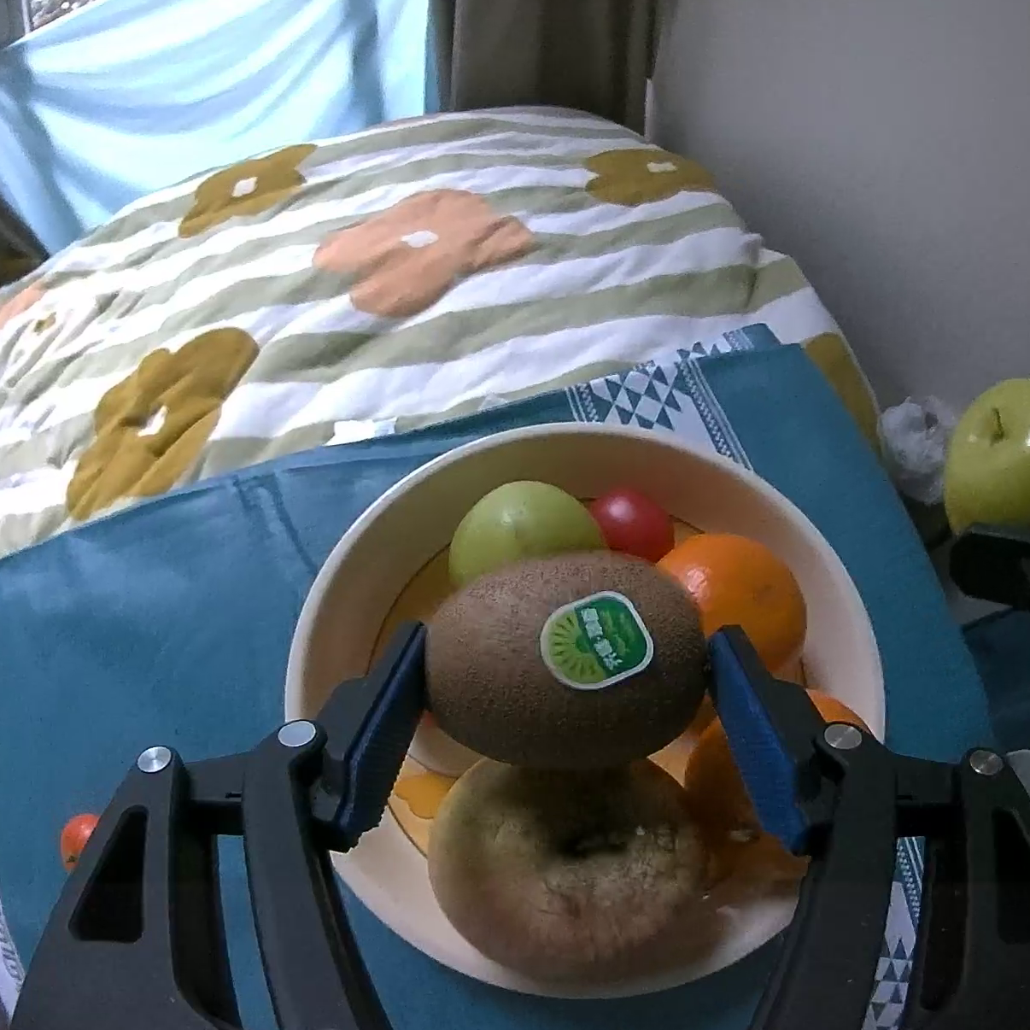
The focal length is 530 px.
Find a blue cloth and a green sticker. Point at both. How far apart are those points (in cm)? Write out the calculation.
Blue cloth: at (149, 607), depth ≈ 17.6 cm
Green sticker: at (598, 639), depth ≈ 9.1 cm
Offset in the image plane ≈ 19.6 cm
Depth offset = 17.6 - 9.1 = 8.5 cm
Total distance = sqrt(offset in the image plane^2 + depth offset^2) = sqrt(19.6^2 + 8.5^2) = 21.4 cm
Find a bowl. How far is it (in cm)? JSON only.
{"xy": [337, 573], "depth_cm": 16.1}
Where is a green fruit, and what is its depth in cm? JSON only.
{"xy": [521, 526], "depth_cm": 15.3}
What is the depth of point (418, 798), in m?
0.15
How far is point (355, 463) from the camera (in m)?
0.22
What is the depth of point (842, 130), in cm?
58.9
